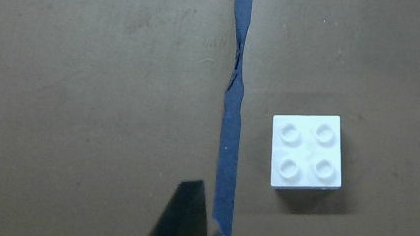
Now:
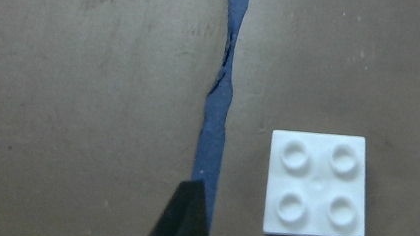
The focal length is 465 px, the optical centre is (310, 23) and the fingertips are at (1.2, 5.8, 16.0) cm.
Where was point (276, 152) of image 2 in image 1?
[276, 131]
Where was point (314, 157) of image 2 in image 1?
[303, 133]
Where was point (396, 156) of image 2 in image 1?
[367, 127]
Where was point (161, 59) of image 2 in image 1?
[189, 67]
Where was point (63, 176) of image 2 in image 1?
[128, 157]
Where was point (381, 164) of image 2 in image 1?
[356, 133]
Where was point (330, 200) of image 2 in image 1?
[316, 162]
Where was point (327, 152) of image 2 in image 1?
[312, 129]
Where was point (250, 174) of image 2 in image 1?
[260, 147]
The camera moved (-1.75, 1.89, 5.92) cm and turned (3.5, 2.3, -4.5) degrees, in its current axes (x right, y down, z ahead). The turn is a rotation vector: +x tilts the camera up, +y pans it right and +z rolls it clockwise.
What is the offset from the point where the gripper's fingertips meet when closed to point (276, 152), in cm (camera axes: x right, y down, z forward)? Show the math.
In image 1: (276, 131)
Lens distortion: small
Corrected for the turn = (276, 131) rotated by (-3.5, -2.3, 4.5) degrees = (247, 158)
Disparity in x = 247 - 276 = -29 px
Pixels from centre = 247 - 310 = -63 px
Depth = (focal length * move right - pixels from centre * move ahead) / disparity = (465 * (-1.75) - (-63) * 5.92) / (-29) = (-813.75 - (-372.96)) / (-29) = -440.79 / (-29) = 15.2 cm
Right of the camera = (x - centre x) * depth / focal length = (276 - 310) * 15.2 / 465 = -1.1 cm
Down from the camera = (y - centre y) * depth / focal length = (152 - 23) * 15.2 / 465 = 4.2 cm
From the fingertips = (right, down, depth) - fingertips = (-1.1, 4.2, 15.2) - (1.2, 5.8, 16.0) = (-2.3, -1.6, -0.8) cm
Would closing now pinch that exact spot? maybe
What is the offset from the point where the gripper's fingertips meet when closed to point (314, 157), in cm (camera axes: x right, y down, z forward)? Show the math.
In image 1: (303, 133)
Lens distortion: small
Corrected for the turn = (303, 133) rotated by (-3.5, -2.3, 4.5) degrees = (274, 162)
Disparity in x = 274 - 314 = -40 px
Pixels from centre = 274 - 310 = -36 px
Depth = (focal length * move right - pixels from centre * move ahead) / disparity = (465 * (-1.75) - (-36) * 5.92) / (-40) = (-813.75 - (-213.12)) / (-40) = -600.63 / (-40) = 15.0 cm
Right of the camera = (x - centre x) * depth / focal length = (314 - 310) * 15.0 / 465 = 0.1 cm
Down from the camera = (y - centre y) * depth / focal length = (157 - 23) * 15.0 / 465 = 4.3 cm
From the fingertips = (right, down, depth) - fingertips = (0.1, 4.3, 15.0) - (1.2, 5.8, 16.0) = (-1.1, -1.5, -1.0) cm
Would closing now pinch that exact spot? maybe
